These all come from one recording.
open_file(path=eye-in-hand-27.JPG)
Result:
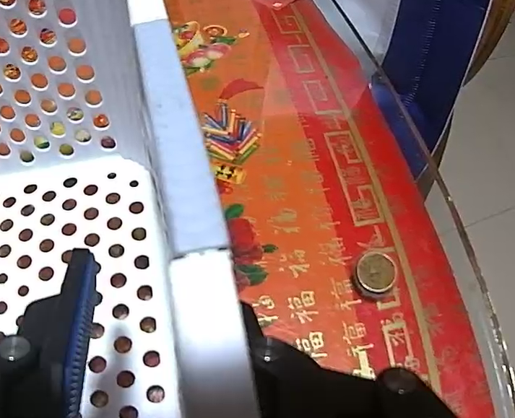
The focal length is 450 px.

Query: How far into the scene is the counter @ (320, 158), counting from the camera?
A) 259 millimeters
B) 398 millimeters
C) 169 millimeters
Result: A)
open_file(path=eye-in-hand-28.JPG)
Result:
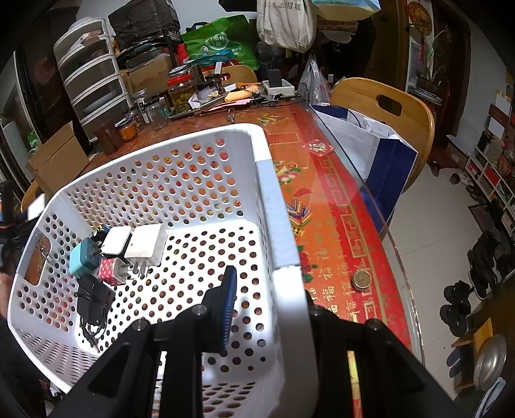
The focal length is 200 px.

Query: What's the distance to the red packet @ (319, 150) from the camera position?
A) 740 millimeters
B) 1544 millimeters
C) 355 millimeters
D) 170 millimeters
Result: C)
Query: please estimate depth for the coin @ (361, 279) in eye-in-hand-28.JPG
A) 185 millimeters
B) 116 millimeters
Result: A)
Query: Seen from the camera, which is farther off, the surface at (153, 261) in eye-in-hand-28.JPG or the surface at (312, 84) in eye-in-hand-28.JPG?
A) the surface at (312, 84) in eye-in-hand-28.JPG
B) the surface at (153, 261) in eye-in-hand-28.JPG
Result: A)
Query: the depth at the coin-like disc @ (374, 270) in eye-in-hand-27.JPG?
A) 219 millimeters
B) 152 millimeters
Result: A)
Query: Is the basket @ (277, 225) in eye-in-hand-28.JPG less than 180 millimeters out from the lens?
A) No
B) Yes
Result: B)
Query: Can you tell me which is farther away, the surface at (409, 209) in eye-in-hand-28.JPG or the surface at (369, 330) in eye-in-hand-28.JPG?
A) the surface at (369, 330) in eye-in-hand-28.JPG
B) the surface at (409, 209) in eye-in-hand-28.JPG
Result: B)
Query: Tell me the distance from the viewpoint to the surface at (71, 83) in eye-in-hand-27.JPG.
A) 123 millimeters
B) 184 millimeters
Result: B)
